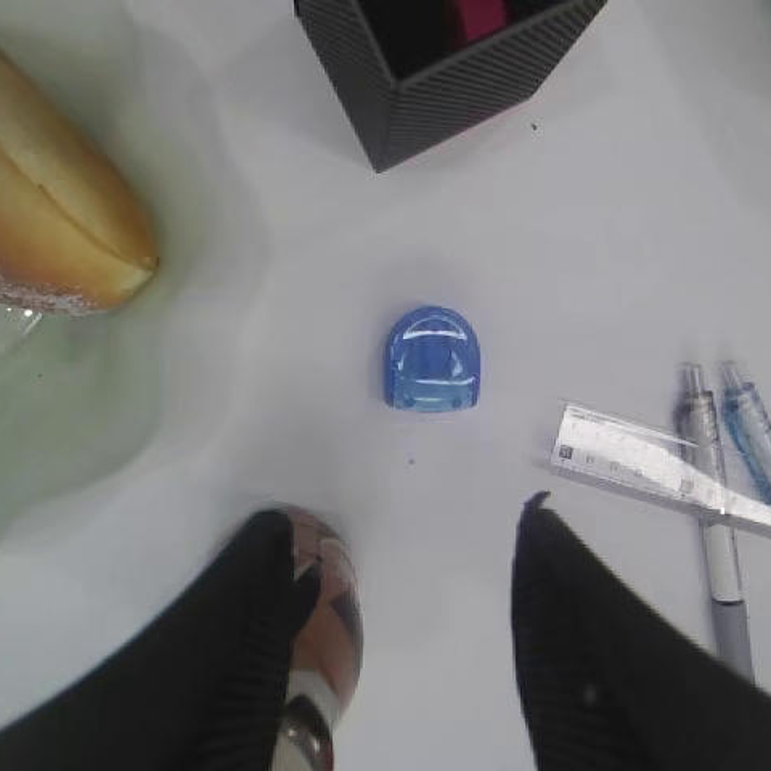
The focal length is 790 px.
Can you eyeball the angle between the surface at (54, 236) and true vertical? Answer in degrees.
about 73°
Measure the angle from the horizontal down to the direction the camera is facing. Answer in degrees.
about 85°
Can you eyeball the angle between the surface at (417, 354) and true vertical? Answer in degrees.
about 83°
